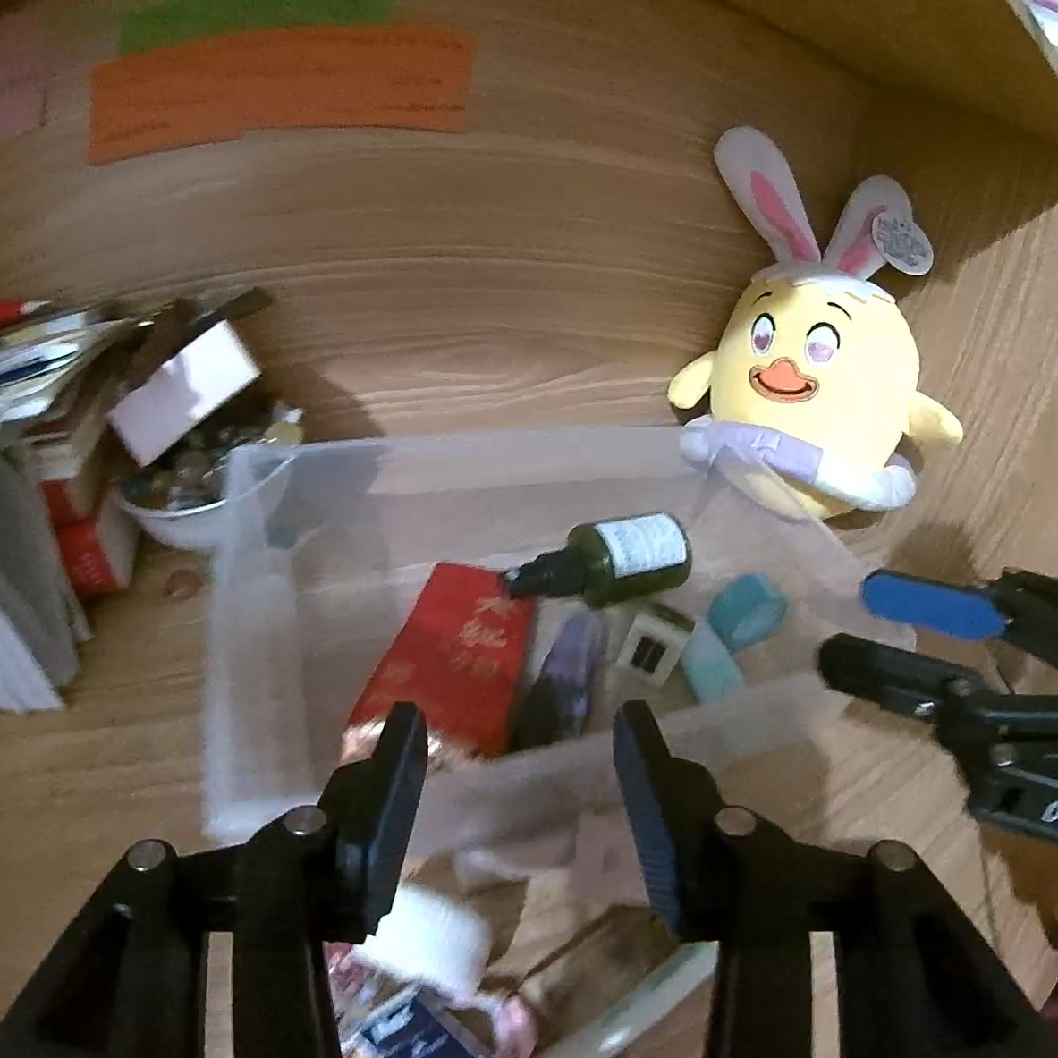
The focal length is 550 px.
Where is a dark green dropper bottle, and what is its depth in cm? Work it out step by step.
Location: (609, 562)
Edge pixels: (503, 587), (689, 542)
Span in pixels = √((689 − 503)² + (587 − 542)²) = 191 px
Physical span ≈ 9.3 cm
Distance = focal length × physical span / span in pixels = 550 × 9.3 / 191 = 26.8 cm
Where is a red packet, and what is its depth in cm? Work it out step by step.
Location: (455, 660)
Edge pixels: (383, 658), (514, 688)
Span in pixels = √((514 − 383)² + (688 − 658)²) = 134 px
Physical span ≈ 5.3 cm
Distance = focal length × physical span / span in pixels = 550 × 5.3 / 134 = 21.8 cm
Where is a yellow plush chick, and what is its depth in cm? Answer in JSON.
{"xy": [813, 373], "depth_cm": 28.7}
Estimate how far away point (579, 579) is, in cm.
25.1
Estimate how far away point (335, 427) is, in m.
0.33
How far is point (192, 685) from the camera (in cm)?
21.2
